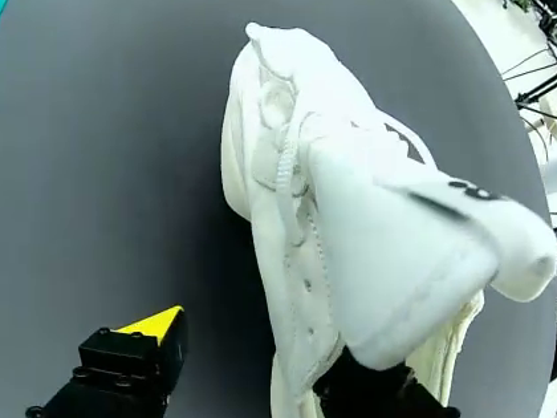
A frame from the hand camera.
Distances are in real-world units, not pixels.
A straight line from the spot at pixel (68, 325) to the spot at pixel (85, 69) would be 8.3 inches long.
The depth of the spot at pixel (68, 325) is 5.7 inches.
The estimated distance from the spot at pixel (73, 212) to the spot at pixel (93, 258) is 1.4 inches.
